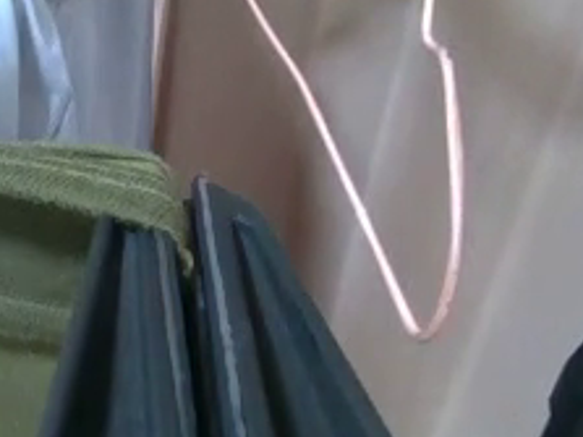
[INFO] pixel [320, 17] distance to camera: 67.8 centimetres
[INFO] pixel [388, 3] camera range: 65.6 centimetres
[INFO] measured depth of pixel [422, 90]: 67.0 centimetres
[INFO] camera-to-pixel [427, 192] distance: 69.7 centimetres
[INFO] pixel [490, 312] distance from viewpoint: 71.5 centimetres
